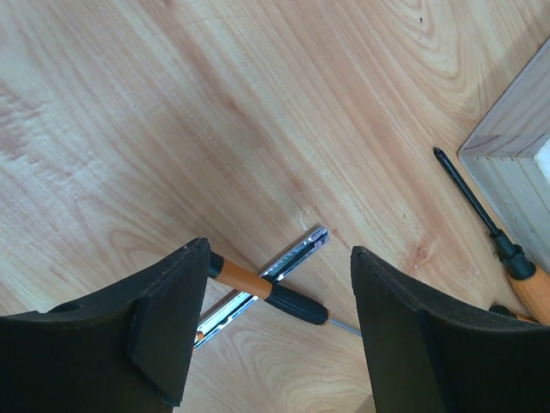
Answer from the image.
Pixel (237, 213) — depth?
17.8 centimetres or so.

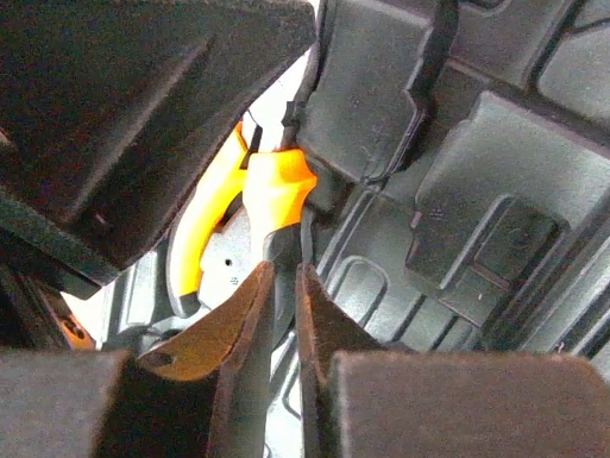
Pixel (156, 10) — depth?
8.0 centimetres or so.

